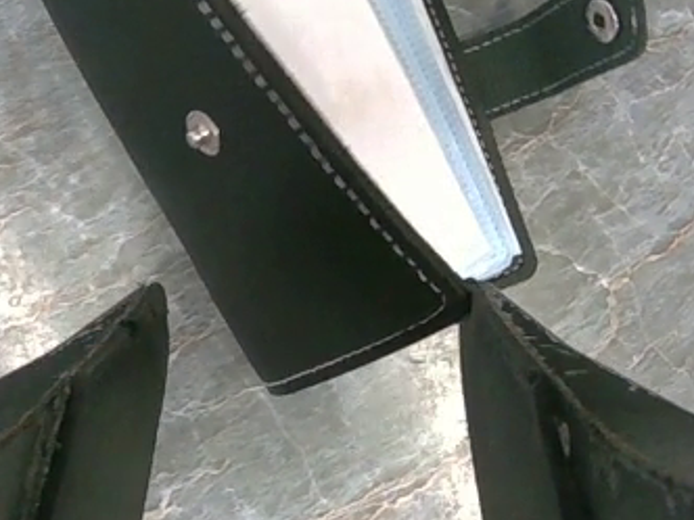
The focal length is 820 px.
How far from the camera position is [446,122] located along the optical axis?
197mm

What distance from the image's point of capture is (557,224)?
217mm

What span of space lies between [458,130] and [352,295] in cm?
6.5

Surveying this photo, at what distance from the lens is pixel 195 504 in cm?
20.7

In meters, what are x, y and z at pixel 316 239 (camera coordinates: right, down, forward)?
(-0.006, -0.004, 0.149)

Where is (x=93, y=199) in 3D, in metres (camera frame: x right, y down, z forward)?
(-0.062, -0.015, 0.197)

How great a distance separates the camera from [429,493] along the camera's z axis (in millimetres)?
217

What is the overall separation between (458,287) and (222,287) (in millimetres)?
64

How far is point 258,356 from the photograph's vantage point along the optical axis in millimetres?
186

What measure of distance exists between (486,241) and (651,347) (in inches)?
2.37

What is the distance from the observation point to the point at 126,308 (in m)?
0.136

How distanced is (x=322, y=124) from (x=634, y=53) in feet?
0.334

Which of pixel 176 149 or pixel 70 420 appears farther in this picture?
pixel 176 149

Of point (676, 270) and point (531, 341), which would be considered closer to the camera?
point (531, 341)

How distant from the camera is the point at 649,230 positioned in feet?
0.729

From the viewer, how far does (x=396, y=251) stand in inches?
5.52

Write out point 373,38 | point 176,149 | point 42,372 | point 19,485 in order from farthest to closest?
point 373,38 → point 176,149 → point 42,372 → point 19,485

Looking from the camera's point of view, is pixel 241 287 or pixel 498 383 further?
pixel 241 287

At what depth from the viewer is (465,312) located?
5.57 inches

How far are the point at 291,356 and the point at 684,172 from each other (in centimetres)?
12.2

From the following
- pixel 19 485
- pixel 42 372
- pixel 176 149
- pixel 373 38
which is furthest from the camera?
pixel 373 38

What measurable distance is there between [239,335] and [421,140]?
0.204ft

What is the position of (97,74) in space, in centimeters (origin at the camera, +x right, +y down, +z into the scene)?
(-5.5, -4.1, 17.5)
